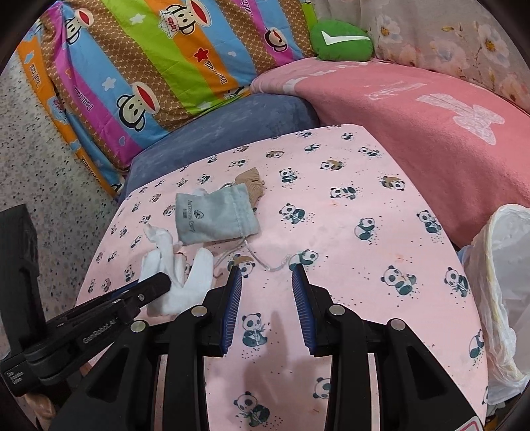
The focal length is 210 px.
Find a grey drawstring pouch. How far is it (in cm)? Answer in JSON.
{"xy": [215, 215], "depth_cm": 24.0}
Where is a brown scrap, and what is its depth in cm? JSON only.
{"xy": [251, 180], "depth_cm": 30.3}
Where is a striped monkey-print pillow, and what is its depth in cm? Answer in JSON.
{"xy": [149, 66], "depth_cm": 55.1}
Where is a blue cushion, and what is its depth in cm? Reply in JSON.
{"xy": [231, 122], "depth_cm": 64.2}
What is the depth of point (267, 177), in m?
0.326
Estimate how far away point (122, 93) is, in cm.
56.4
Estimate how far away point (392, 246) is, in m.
0.185
